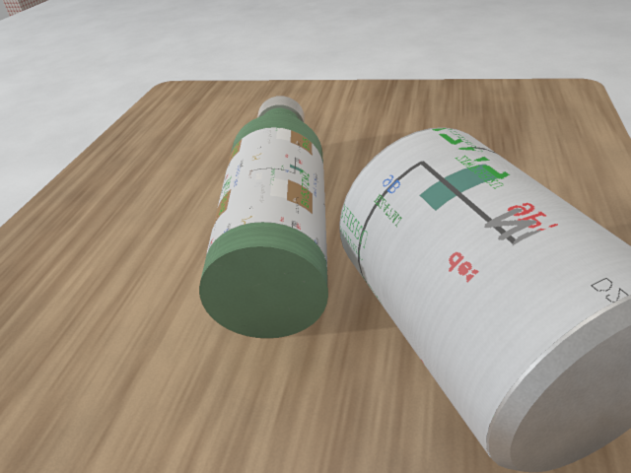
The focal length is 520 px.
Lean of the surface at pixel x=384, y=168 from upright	56 deg
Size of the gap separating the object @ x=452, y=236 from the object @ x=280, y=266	0.7 cm
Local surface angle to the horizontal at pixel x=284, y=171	21 deg
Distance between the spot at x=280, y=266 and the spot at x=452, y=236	6.8 cm
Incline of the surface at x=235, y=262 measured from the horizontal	90 deg
